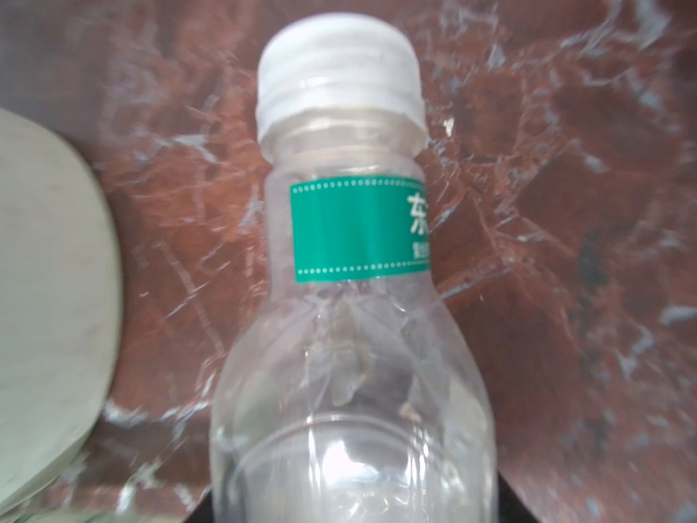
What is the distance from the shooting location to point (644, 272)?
9.6 cm

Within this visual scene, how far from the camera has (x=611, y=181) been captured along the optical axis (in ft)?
0.329

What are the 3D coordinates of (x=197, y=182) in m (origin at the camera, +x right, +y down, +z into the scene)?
(-0.076, -0.037, 0.150)

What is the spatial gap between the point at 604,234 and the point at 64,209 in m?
0.229

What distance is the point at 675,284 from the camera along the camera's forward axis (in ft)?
0.308

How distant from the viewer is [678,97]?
0.315ft

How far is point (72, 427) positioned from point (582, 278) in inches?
9.14

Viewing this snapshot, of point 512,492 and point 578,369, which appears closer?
point 512,492

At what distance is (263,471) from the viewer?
70 millimetres

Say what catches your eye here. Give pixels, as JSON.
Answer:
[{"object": "white-capped bottle", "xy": [356, 317]}]

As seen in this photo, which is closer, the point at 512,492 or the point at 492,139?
the point at 512,492

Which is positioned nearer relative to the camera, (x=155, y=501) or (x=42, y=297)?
(x=42, y=297)

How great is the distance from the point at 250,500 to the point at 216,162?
5.25 inches

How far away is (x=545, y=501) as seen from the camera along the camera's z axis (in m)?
0.101

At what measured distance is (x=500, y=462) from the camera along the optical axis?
0.347 feet

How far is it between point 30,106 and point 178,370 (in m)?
0.186

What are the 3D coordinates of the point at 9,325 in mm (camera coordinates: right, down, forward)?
(-128, 23, 114)

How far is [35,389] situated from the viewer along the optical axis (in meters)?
0.124
